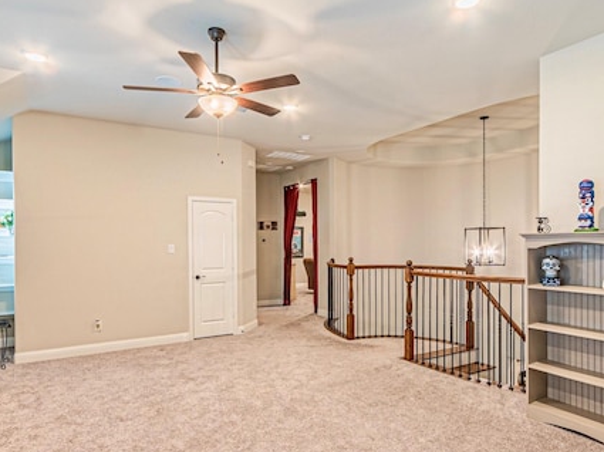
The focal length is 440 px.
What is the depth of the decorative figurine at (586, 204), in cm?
322.5
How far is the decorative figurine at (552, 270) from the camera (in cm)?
344.9
